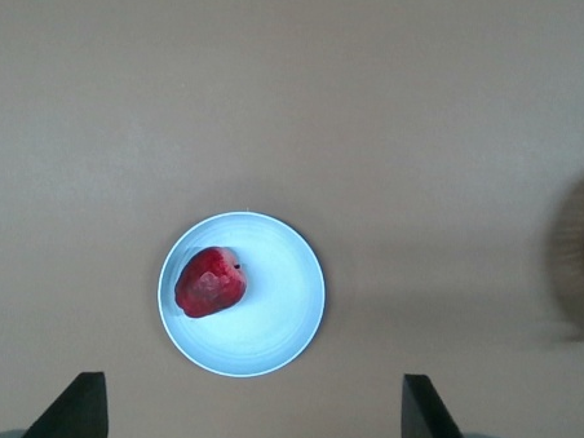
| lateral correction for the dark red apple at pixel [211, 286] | Left |
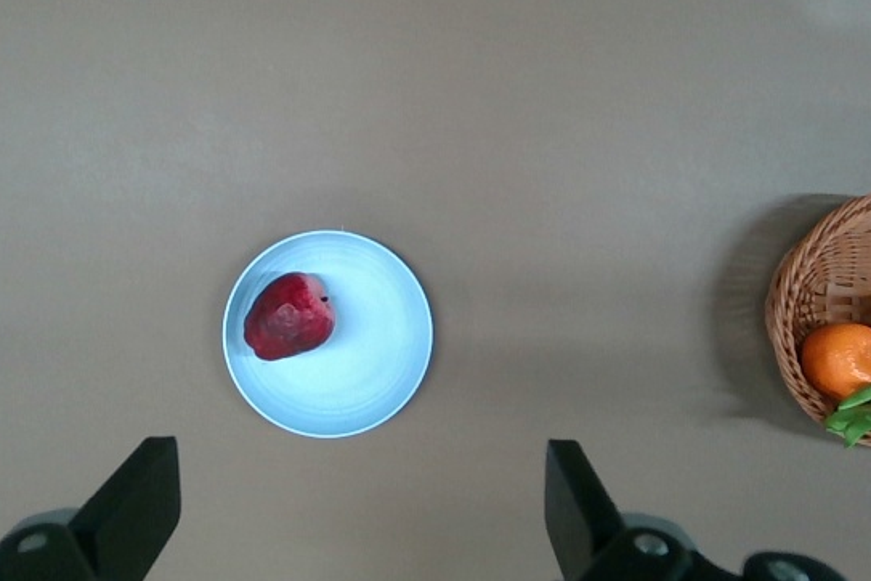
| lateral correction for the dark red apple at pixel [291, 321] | Left |
